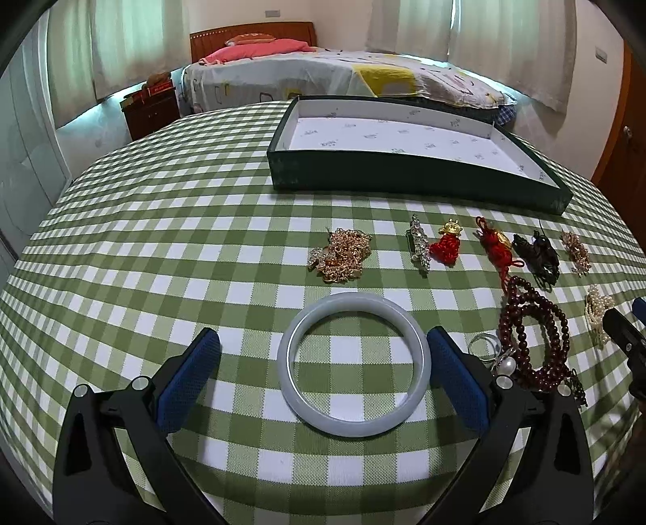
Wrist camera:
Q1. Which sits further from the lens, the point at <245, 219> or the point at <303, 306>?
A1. The point at <245, 219>

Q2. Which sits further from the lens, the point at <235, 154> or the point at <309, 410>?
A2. The point at <235, 154>

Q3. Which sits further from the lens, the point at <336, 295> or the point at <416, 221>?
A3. The point at <416, 221>

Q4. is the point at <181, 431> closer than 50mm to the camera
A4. Nope

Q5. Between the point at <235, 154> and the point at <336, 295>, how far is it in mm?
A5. 210mm

